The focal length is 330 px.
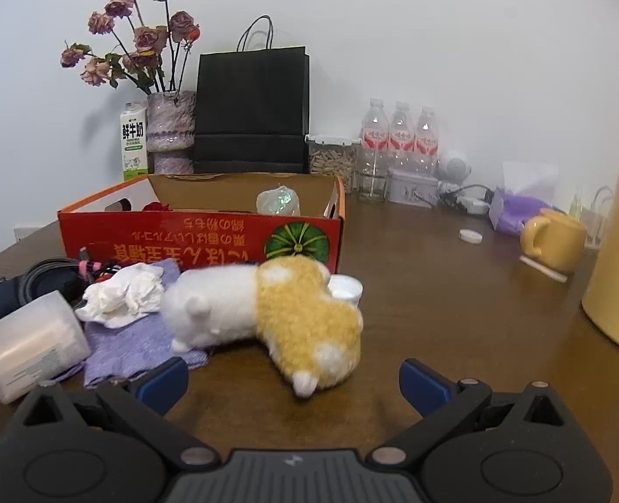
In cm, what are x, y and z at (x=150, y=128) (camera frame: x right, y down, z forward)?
(-38.1, -31.1, 68.8)

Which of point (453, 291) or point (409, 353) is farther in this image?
point (453, 291)

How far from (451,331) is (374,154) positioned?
515 mm

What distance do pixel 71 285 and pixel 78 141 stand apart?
87.1 cm

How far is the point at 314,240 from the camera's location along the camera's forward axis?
294 mm

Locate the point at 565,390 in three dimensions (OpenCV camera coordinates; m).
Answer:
(0.212, 0.105, 0.185)

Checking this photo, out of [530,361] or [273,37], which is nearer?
[530,361]

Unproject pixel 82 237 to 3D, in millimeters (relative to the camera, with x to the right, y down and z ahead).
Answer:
(-248, -22, 295)

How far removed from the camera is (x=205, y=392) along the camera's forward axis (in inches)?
7.22

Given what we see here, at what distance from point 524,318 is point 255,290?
27.3 centimetres

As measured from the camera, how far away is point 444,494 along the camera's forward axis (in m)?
0.040

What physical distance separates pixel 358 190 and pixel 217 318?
1.787 ft

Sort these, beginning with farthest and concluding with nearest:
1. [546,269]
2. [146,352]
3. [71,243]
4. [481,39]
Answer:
[481,39] → [546,269] → [71,243] → [146,352]

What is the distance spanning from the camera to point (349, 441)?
158mm

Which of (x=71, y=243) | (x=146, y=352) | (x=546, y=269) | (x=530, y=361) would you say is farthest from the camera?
(x=546, y=269)

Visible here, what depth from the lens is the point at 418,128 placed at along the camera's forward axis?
2.322 feet

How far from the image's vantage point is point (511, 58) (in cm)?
61.9

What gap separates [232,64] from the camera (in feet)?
2.079

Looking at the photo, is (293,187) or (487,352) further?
(293,187)

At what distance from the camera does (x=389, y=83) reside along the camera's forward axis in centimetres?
70.3

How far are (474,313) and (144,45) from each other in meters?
0.753

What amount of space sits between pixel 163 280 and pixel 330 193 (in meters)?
0.304

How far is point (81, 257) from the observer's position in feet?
0.968
